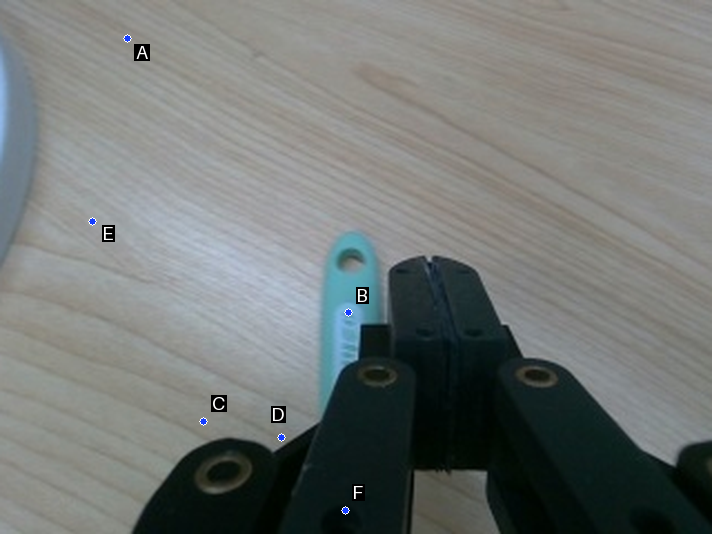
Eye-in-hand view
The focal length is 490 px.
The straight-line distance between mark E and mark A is 3 inches.
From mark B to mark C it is 2 inches.
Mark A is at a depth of 7 inches.
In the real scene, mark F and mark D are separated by 3 inches, point to point.
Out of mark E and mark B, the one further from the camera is mark E.
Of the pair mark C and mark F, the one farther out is mark C.
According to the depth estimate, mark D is 5 inches from the camera.
